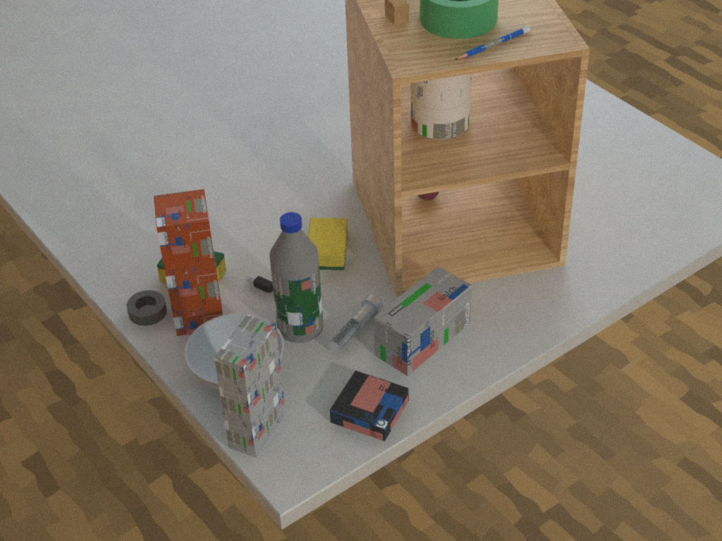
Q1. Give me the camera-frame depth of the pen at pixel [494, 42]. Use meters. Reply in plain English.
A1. The pen at pixel [494, 42] has a depth from the camera of 1.59 meters.

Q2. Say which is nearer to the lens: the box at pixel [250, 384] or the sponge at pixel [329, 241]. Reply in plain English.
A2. Measured from the camera, the closer of the box at pixel [250, 384] and the sponge at pixel [329, 241] is the box.

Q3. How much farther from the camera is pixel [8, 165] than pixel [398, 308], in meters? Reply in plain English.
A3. Taking pixel [398, 308] as the reference, pixel [8, 165] is farther away by 0.41 meters.

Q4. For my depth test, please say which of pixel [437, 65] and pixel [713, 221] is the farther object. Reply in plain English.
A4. Between pixel [437, 65] and pixel [713, 221], the object deeper in the scene is pixel [713, 221].

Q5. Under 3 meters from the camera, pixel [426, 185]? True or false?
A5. true

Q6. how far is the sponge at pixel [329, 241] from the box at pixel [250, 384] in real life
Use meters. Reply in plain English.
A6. The real-world distance between the box at pixel [250, 384] and the sponge at pixel [329, 241] is approximately 0.41 meters.

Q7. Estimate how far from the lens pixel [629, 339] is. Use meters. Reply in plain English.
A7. The camera sees pixel [629, 339] at a depth of 2.84 meters.

